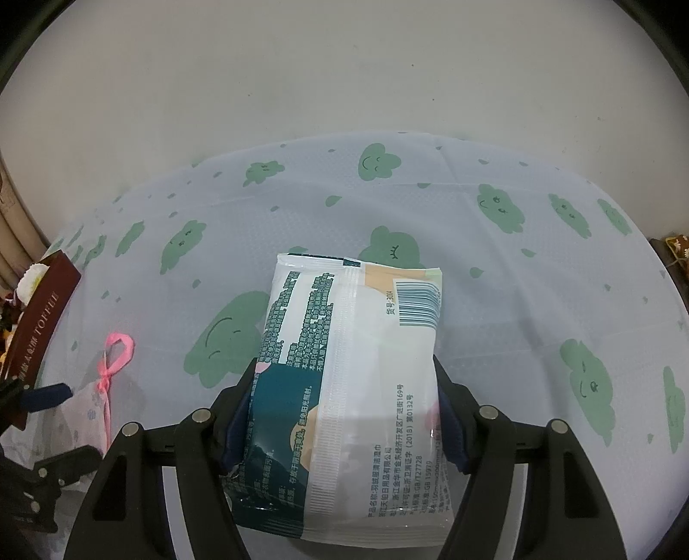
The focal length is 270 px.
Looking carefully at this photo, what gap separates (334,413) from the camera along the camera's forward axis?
0.085m

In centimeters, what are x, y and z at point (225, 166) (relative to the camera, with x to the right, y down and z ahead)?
(-15.7, -16.8, 30.0)

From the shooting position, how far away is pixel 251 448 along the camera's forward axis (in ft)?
0.256

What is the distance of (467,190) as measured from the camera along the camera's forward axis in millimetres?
211

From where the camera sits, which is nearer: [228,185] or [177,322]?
[177,322]

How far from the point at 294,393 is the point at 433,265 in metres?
0.115

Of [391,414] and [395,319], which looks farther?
[395,319]

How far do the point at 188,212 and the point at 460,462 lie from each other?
12.08 inches

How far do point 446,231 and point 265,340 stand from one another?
0.470ft

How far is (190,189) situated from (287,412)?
318mm

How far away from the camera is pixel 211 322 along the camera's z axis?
0.497ft

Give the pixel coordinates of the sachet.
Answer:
[86,414]

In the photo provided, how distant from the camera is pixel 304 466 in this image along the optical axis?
0.075m

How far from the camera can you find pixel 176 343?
14.4 cm

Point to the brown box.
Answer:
(35, 328)

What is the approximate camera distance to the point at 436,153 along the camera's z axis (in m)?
0.256

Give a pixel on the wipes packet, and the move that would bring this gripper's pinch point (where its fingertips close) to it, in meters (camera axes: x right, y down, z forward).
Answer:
(358, 366), offset (0.004, -0.009, -0.033)

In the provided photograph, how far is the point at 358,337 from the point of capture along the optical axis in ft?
0.344

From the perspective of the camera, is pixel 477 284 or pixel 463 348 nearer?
pixel 463 348

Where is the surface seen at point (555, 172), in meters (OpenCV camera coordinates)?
(0.275, -0.155, 0.236)
